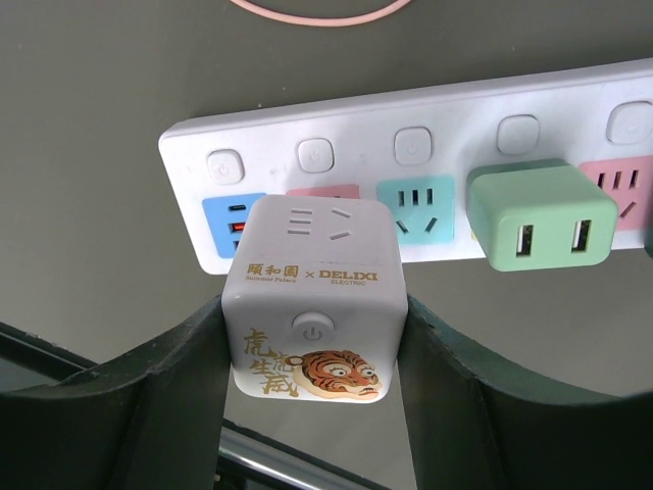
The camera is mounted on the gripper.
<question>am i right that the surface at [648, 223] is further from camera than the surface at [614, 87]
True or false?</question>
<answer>True</answer>
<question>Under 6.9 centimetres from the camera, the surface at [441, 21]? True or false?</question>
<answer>False</answer>
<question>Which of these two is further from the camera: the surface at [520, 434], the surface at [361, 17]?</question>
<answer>surface at [361, 17]</answer>
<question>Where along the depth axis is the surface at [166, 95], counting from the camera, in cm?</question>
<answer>19.8</answer>
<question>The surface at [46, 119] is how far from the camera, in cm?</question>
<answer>21.1</answer>
